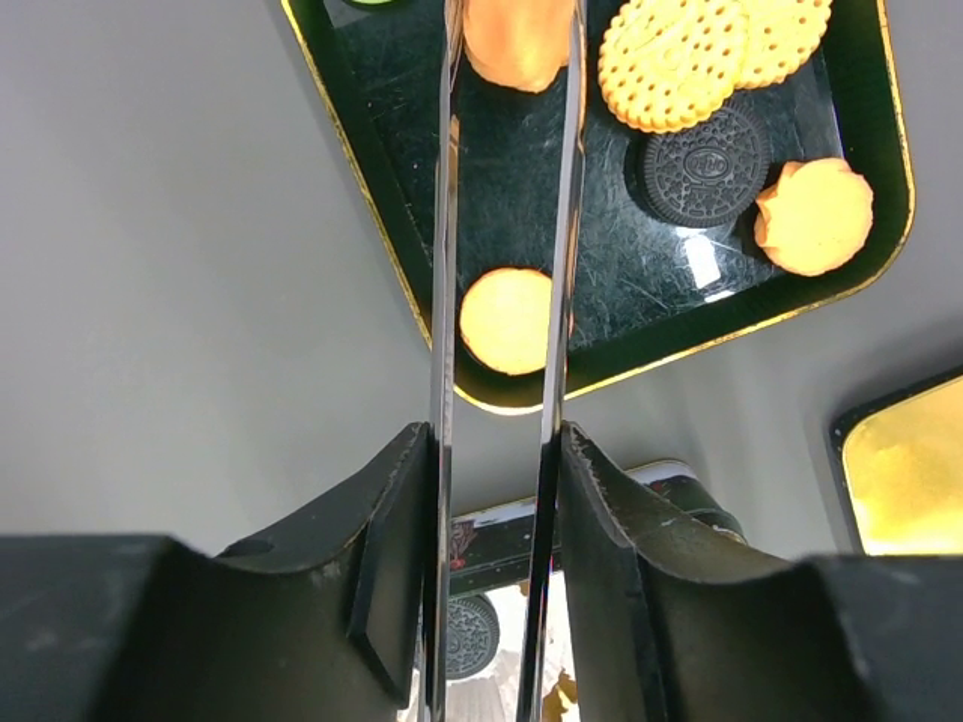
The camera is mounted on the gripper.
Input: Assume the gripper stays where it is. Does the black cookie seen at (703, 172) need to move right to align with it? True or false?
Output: false
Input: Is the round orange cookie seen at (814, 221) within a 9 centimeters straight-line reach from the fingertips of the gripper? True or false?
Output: false
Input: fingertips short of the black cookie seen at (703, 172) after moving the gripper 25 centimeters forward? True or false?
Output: false
